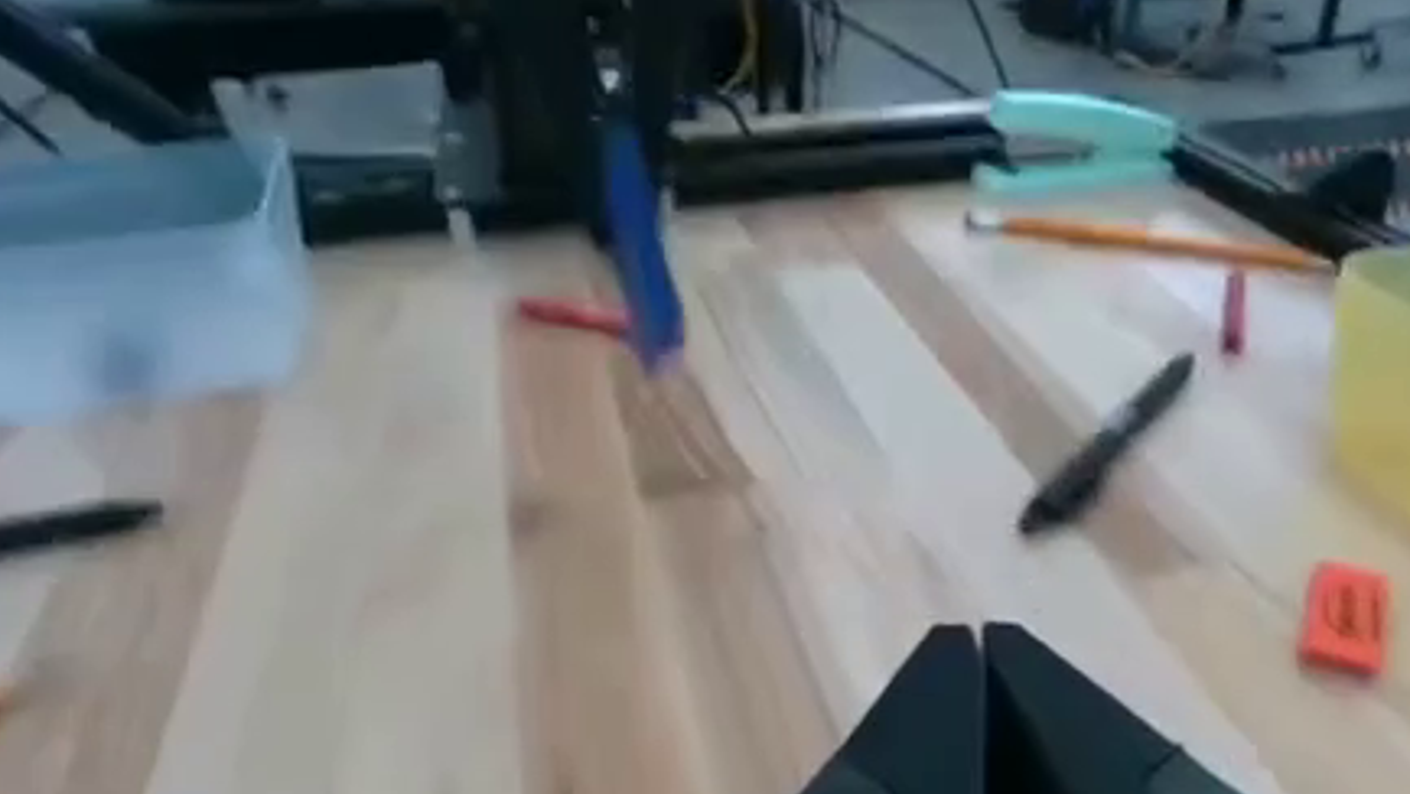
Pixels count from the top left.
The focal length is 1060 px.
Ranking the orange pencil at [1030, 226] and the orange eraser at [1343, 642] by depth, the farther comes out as the orange pencil.
